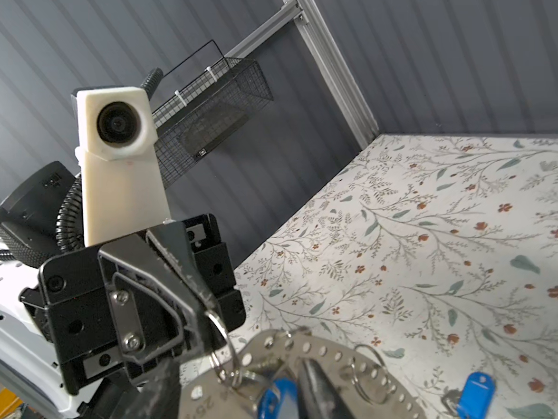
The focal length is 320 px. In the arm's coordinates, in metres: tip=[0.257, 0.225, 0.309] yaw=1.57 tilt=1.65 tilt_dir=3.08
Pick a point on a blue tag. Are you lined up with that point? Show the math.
Blue tag: pixel (478, 390)
Where the gripper would land if lowered vertically: below the picture
Gap right in the picture ≈ 0.089 m
Gap up in the picture ≈ 0.150 m
Picture right, in the arm's axes = (cos(yaw), sin(yaw)) = (cos(1.57), sin(1.57)) = (0.001, 1.000)
Picture up, in the arm's axes = (-sin(yaw), cos(yaw)) = (-1.000, 0.001)
Move = gap right × picture right + gap up × picture up = 0.089 × (0.001, 1.000) + 0.150 × (-1.000, 0.001) = (-0.150, 0.089) m
New position = tip + move = (0.257, 0.225) + (-0.150, 0.089) = (0.107, 0.314) m
Distance to move = √((-0.150)² + 0.089²) = 0.174 m
Lined up (within 0.02 m)? 0.174 ≥ 0.02, so no
